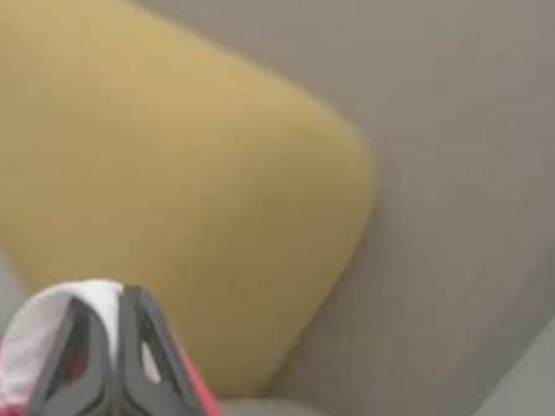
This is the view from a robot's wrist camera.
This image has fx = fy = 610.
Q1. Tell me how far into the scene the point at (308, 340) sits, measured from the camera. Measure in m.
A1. around 0.902 meters

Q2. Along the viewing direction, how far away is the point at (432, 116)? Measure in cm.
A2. around 85.3 centimeters

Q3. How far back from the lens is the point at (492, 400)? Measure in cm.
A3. around 100.6 centimeters

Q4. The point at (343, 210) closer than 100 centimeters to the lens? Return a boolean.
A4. true

